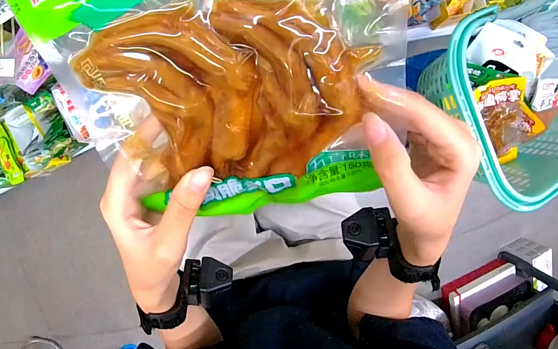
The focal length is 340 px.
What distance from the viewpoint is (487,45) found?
0.428 m

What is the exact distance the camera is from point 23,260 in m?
1.143

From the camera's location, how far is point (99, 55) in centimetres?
13.7

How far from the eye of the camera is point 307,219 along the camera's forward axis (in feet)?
1.643

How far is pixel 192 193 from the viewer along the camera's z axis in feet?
0.618

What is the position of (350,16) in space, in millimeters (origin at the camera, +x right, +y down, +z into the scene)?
(34, -73, 140)

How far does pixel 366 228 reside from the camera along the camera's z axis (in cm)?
26.4

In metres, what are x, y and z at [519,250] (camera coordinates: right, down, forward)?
(0.964, 0.276, 1.052)

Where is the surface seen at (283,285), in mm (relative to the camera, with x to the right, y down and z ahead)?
(8, 150, 435)

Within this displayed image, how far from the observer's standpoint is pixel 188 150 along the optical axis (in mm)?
184

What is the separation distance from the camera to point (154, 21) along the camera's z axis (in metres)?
0.132

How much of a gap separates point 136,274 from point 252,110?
0.144 m

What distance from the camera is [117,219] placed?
0.188 metres
